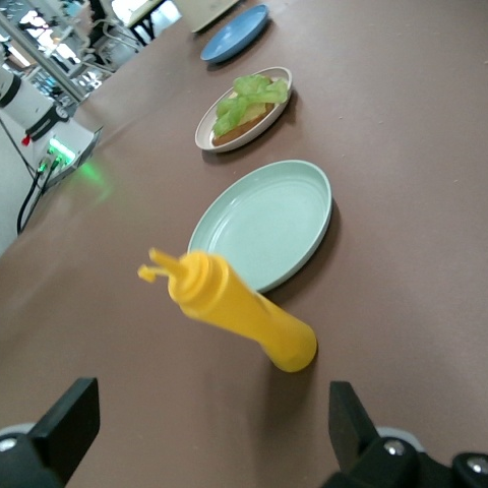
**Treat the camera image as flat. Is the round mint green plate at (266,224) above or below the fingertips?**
above

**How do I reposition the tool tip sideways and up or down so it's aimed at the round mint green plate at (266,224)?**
4.2 cm to the right and 4.9 cm up

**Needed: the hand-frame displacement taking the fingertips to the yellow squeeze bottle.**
1.3 cm to the left, 2.1 cm up and 10.1 cm forward

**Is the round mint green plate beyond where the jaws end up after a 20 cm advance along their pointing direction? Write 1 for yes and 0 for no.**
1

